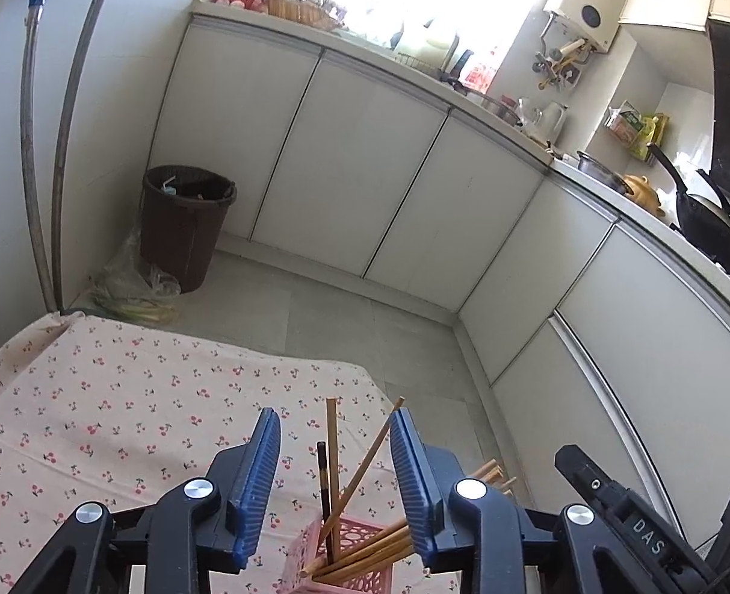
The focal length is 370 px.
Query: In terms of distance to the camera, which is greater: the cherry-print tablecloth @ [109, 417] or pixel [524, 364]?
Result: pixel [524, 364]
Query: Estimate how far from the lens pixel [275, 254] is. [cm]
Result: 120
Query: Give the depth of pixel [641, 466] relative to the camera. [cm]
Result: 53
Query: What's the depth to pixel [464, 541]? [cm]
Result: 6
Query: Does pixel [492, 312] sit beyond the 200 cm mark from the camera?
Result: nope
